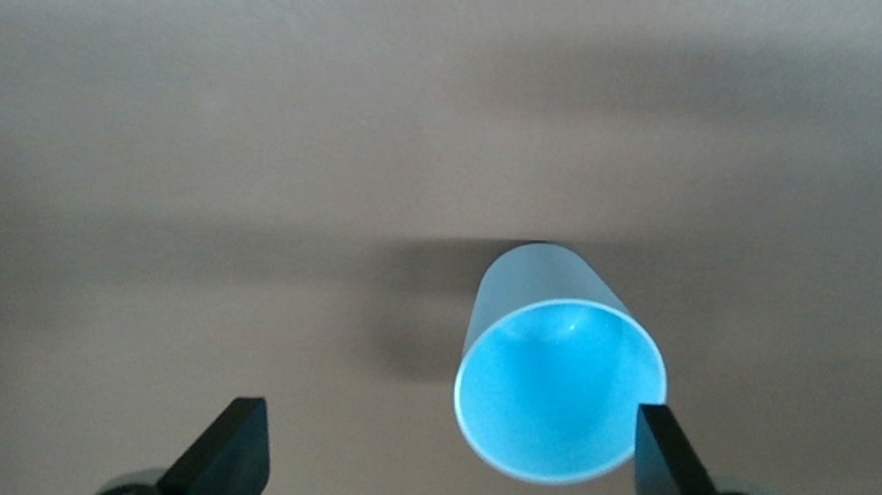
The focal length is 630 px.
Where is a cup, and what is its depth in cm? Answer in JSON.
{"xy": [560, 366], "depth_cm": 29.4}
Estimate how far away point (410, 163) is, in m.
0.28
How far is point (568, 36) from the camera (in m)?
0.27
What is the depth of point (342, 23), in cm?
26.6
